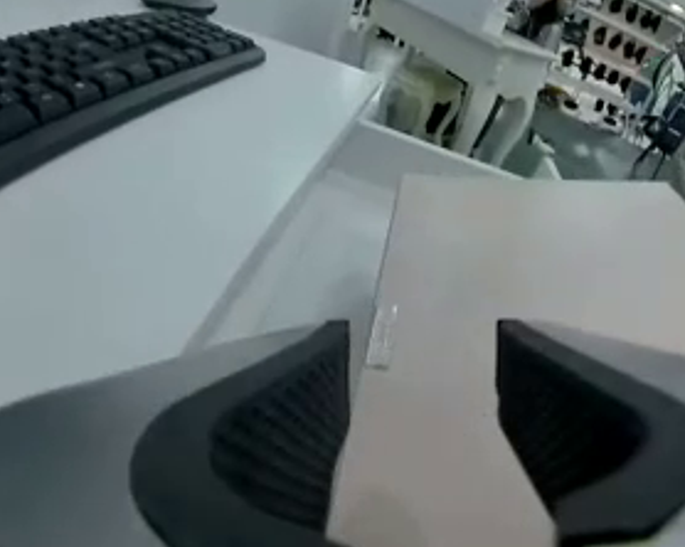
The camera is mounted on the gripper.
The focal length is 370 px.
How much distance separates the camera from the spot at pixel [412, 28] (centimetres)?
140.5 centimetres
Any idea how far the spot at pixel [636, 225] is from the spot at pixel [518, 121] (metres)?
1.512 metres
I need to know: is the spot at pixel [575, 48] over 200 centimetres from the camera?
yes
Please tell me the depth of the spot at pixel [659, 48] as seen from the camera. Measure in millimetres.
2737 millimetres
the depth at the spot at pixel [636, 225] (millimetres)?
215 millimetres
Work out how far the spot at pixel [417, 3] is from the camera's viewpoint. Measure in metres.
1.293 metres
